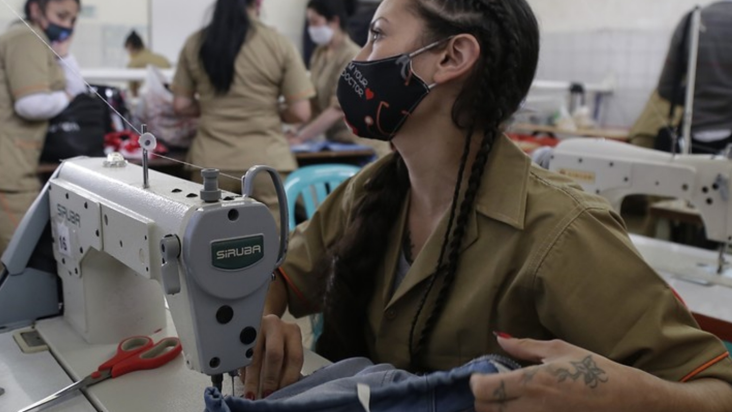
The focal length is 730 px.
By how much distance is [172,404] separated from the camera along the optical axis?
3.39ft

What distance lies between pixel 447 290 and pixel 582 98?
592cm

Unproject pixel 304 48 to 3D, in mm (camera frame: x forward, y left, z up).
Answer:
(7255, 605, 1563)

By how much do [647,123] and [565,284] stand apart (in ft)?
10.2

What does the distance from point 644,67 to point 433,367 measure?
19.2 ft

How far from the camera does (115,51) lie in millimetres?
6270

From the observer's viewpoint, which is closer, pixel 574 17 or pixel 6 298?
pixel 6 298

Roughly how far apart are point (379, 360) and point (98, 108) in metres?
2.31

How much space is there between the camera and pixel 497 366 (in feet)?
2.69

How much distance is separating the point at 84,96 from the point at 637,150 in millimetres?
2259

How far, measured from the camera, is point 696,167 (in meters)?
1.92

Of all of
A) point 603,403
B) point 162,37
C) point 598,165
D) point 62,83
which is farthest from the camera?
point 162,37

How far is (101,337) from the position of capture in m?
1.26

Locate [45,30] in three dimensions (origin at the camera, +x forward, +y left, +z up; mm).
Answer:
(2803, 1221, 670)

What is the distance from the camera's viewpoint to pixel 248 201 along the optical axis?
3.08ft

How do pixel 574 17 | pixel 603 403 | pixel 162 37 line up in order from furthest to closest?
pixel 162 37 → pixel 574 17 → pixel 603 403

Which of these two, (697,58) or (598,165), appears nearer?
(598,165)

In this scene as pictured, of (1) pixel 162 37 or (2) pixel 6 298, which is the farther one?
(1) pixel 162 37

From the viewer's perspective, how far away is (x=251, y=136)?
10.9 ft

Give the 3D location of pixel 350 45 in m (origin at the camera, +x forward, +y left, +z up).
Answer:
(4.28, 0.09, 0.94)

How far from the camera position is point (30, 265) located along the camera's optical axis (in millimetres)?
1376

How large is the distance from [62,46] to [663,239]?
8.28 ft

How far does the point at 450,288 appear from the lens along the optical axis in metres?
1.19
